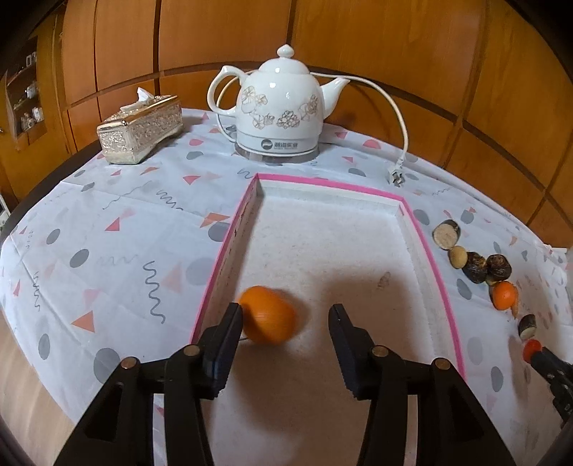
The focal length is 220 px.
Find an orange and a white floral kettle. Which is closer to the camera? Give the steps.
Orange: at (269, 319), depth ≈ 12.5 cm
White floral kettle: at (281, 109), depth ≈ 26.9 cm
Compare the depths: 12.5 < 26.9
Closer to the camera: orange
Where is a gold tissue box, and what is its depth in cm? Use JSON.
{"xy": [130, 133], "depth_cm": 27.8}
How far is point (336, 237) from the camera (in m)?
0.226
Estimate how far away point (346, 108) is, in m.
0.375
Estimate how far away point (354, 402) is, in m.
0.119
